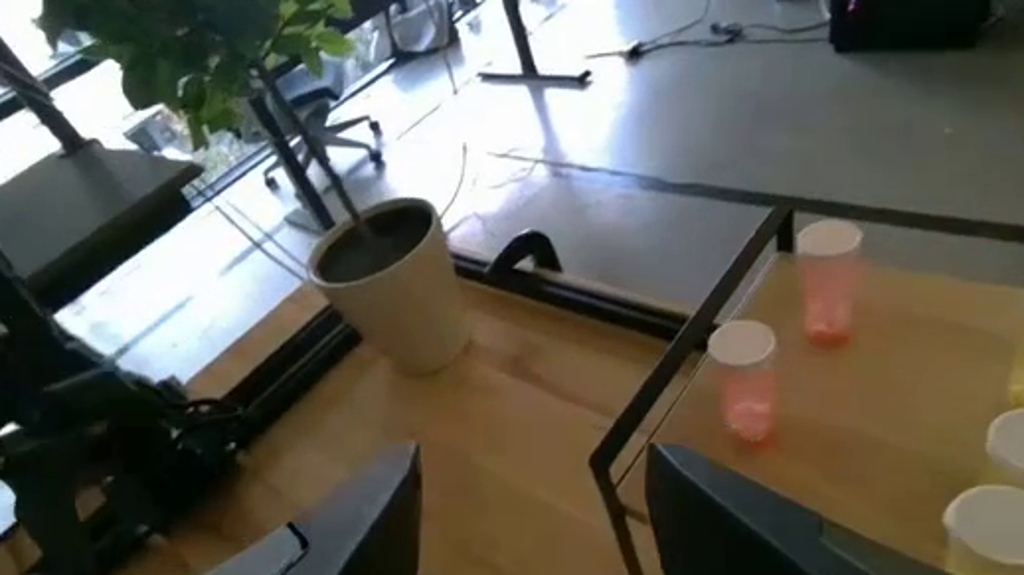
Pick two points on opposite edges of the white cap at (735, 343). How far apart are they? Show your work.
Real size ≈ 2.7 cm
Edge pixels: (708, 343), (775, 343)
Size in the image = 775 - 708 = 67 px
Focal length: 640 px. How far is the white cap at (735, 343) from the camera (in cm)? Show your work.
Depth = focal length * real size / size in the image = 640 * 2.7 / 67 = 25.8 cm
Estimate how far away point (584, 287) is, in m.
0.643
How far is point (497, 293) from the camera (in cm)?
70.3
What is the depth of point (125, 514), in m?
0.595
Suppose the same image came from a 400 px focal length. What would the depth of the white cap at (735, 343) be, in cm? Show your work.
Depth = focal length * real size / size in the image = 400 * 2.7 / 67 = 16.1 cm
